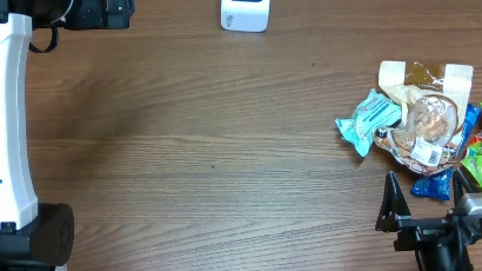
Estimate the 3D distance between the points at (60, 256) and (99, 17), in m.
0.255
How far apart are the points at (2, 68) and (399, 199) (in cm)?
50.9
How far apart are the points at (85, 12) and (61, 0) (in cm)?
4.7
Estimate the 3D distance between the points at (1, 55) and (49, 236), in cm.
16.8
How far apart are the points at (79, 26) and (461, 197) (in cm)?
55.3
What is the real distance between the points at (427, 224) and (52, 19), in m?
0.508
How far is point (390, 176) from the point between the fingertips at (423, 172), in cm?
5.3
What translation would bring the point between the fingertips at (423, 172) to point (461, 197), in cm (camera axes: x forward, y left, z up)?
0.1, -5.2, -3.4
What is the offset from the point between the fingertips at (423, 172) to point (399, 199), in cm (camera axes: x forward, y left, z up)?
-4.5, 5.1, -3.3
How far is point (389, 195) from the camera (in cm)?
73.1
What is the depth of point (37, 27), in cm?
59.8
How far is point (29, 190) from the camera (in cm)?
47.9
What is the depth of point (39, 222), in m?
0.478
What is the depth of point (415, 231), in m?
0.668
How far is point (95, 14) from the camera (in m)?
0.582
